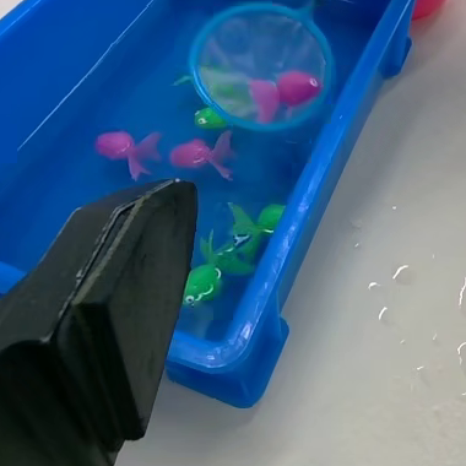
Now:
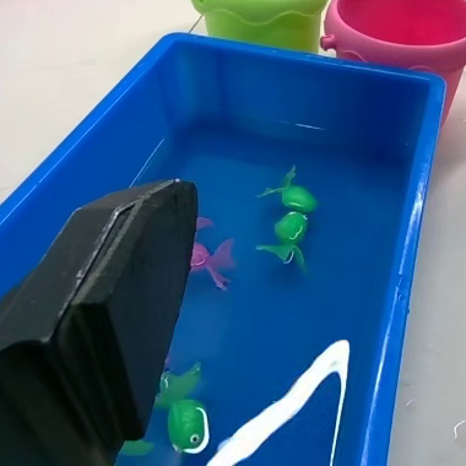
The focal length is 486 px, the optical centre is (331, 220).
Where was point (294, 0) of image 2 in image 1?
out of view
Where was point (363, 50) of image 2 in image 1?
out of view
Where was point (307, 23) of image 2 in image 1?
out of view
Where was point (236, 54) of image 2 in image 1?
out of view
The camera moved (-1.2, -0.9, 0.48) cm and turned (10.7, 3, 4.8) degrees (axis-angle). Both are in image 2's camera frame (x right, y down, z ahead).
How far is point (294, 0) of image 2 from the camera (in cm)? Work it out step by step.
Match in image 1: out of view, so can't triangulate
Estimated depth ≈ 34.9 cm
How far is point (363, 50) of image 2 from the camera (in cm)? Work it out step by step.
Match in image 1: out of view, so can't triangulate
Estimated depth ≈ 31.7 cm
